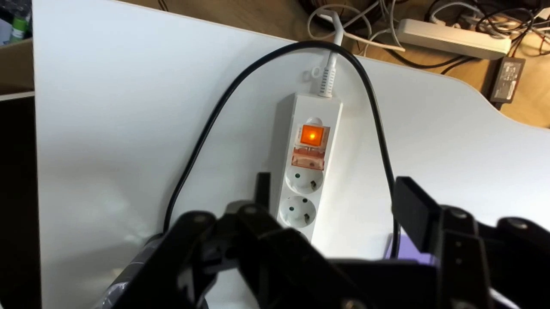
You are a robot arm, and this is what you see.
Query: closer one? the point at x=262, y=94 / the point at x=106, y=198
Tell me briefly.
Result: The point at x=262, y=94 sits closer.
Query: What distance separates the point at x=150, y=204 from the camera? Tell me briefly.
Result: Roughly 41.1cm.
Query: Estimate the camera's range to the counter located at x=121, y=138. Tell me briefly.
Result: Around 38.5cm.
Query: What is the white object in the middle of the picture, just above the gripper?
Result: It is a power strip with round sockets and a lit orange switch.
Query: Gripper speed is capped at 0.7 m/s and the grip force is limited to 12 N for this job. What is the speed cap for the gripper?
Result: The gripper speed is capped at 0.7 m/s.
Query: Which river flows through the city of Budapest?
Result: The Danube
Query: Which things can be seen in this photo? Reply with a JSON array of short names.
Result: ["white power strip", "white table", "black cable", "black robot gripper", "tangled cables", "black power adapter", "purple object"]
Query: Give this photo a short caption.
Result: Gripper over a power strip on a white table
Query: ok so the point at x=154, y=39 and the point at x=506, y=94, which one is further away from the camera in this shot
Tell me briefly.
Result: The point at x=506, y=94 is more distant.
